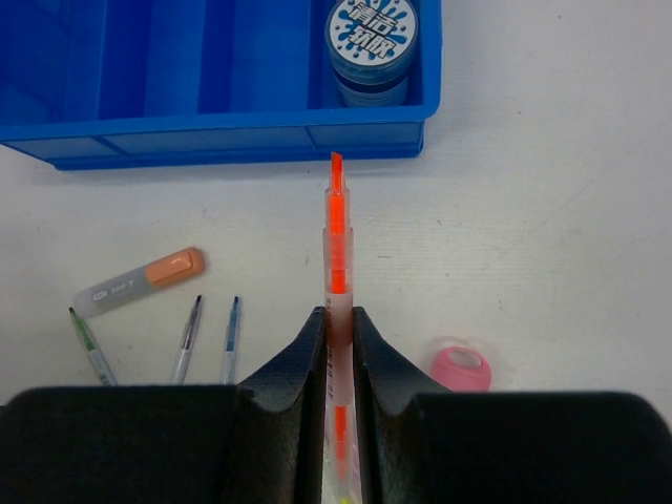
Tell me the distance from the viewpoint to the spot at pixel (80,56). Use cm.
38.7 centimetres
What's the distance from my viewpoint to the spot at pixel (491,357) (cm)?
31.5 centimetres
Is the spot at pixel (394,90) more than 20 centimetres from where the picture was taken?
yes
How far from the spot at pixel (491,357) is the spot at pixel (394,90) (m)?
0.214 metres
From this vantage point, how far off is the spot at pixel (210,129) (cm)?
28.0 centimetres
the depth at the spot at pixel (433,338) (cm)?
32.2 centimetres
